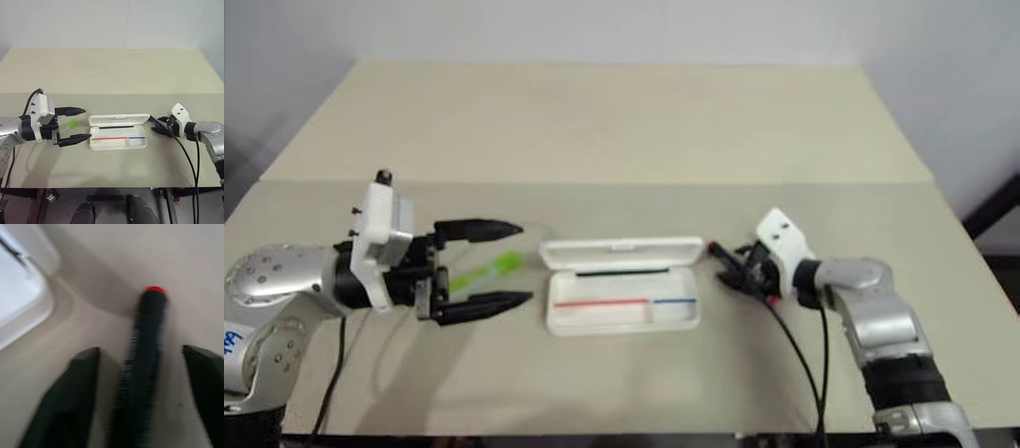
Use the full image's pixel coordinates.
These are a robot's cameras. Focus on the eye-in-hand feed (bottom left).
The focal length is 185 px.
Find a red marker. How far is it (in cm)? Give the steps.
Position in the image: (143, 346)
Edges: (126, 365), (159, 371)
Size in pixels = √((159 − 126)² + (371 − 365)²) = 34 px
Real size ≈ 1.7 cm
Distance from the camera = focal length × real size / size in pixels = 185 × 1.7 / 34 = 9.2 cm
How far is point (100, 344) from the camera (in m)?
0.103
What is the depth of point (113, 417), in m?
0.085
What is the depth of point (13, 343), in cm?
9.7
